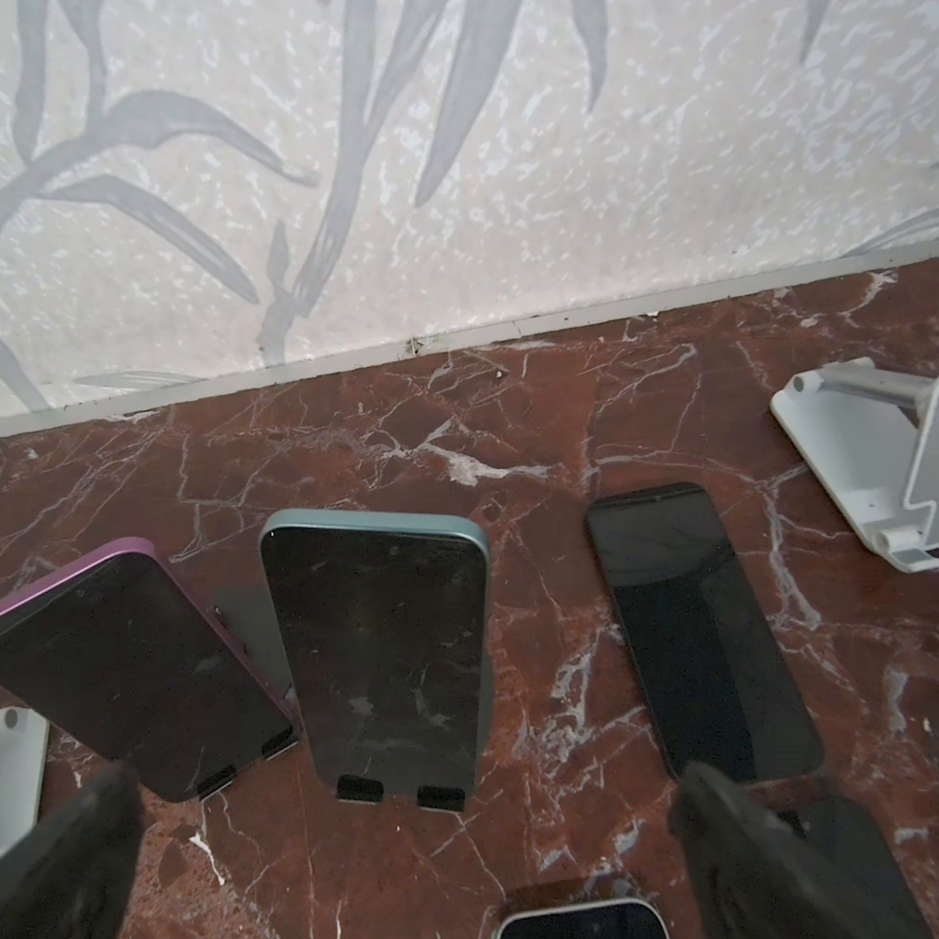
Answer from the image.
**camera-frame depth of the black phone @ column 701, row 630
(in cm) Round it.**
Close to 28 centimetres.

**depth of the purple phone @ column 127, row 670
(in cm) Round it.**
Close to 22 centimetres.

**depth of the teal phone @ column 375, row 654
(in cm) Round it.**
Close to 19 centimetres.

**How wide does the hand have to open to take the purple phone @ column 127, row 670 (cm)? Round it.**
7 centimetres, roughly.

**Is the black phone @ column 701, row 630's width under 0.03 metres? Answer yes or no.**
no

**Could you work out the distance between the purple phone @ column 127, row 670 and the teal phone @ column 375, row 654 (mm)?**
Close to 105 millimetres.

